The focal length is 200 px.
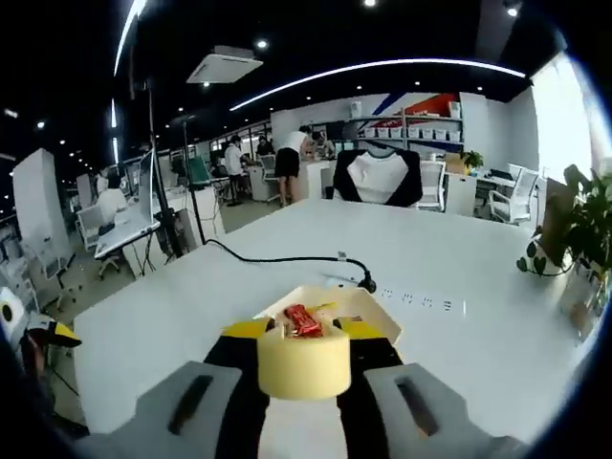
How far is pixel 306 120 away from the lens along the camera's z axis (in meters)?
5.094

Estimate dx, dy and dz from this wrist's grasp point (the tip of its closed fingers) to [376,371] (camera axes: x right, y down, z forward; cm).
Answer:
(1.6, -0.2, -7.1)

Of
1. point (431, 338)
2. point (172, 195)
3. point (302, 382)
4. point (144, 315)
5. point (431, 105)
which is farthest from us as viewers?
point (431, 105)

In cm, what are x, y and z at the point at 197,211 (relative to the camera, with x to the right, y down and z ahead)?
(-97.4, -14.9, 167.1)

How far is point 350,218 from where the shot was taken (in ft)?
2.419

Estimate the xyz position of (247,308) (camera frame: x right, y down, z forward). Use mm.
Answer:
(-104, 150, 344)

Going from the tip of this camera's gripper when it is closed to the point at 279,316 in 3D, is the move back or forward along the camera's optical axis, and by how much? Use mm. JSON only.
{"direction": "forward", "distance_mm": 170}

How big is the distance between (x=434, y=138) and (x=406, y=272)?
14.424 ft

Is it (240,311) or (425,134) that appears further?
(425,134)

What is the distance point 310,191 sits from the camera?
3.417 m

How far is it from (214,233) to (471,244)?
2052 mm

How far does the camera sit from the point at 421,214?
27.75 inches

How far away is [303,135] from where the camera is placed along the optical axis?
10.866 ft

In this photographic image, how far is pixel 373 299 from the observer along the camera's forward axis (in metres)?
0.291

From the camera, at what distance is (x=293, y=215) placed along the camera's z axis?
82.8cm

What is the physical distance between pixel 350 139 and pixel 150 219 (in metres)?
3.617

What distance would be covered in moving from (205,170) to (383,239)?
1591 mm

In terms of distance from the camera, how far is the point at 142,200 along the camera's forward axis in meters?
0.608

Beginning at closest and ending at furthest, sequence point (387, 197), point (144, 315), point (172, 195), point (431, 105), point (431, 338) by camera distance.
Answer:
point (431, 338) → point (144, 315) → point (387, 197) → point (172, 195) → point (431, 105)

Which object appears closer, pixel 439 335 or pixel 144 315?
pixel 439 335

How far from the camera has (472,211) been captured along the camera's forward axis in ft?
5.974

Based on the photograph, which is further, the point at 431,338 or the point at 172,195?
the point at 172,195

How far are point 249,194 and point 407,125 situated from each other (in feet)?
13.199

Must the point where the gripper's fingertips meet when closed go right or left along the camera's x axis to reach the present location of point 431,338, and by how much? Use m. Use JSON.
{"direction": "right", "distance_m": 0.184}

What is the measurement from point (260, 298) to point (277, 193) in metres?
3.848

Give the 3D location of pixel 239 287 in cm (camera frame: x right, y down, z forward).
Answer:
(-13.7, 12.8, 40.5)

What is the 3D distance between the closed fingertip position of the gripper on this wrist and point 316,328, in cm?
15.5
